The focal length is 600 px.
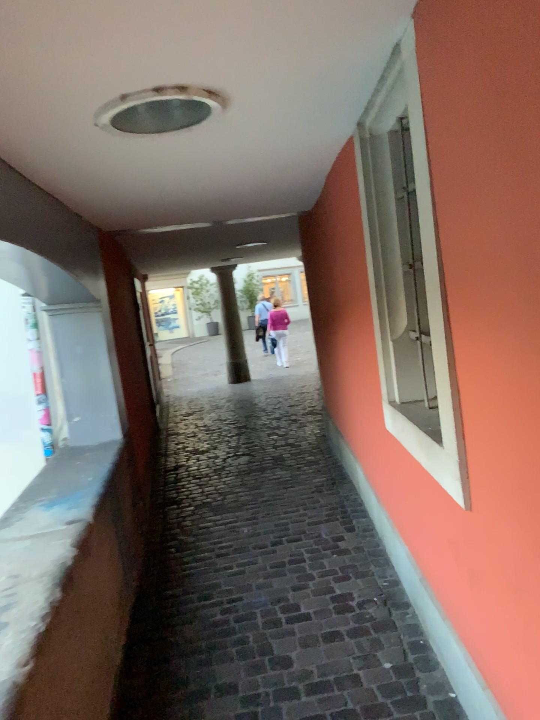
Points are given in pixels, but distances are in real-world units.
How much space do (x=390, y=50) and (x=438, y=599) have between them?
1.73 m

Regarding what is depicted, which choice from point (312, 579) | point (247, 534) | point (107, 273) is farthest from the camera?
point (107, 273)

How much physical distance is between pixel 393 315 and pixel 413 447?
1.80ft

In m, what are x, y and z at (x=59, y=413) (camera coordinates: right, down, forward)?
(-1.35, 0.39, 3.87)

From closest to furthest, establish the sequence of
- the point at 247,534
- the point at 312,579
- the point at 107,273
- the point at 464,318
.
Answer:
1. the point at 464,318
2. the point at 312,579
3. the point at 247,534
4. the point at 107,273

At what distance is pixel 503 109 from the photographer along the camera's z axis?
1.00m

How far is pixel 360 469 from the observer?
380 centimetres

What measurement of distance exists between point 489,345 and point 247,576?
84.2 inches

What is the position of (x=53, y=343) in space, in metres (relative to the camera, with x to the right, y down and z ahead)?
(-1.32, -0.06, 3.68)

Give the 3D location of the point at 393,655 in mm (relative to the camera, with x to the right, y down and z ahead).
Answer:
(461, 1119, 2215)

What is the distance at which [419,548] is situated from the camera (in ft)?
7.63

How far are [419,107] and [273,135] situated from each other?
2.76 feet

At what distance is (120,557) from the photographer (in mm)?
2693

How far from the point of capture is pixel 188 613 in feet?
8.84

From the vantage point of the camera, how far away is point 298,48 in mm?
1479

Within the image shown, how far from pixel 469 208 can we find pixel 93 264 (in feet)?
8.09

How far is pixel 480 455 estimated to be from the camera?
141 cm

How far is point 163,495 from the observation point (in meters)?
4.42

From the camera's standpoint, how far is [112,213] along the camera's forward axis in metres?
3.36

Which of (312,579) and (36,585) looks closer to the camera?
(36,585)

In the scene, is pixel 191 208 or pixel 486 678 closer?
pixel 486 678

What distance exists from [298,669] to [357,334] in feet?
5.28

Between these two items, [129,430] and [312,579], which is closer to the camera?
[312,579]
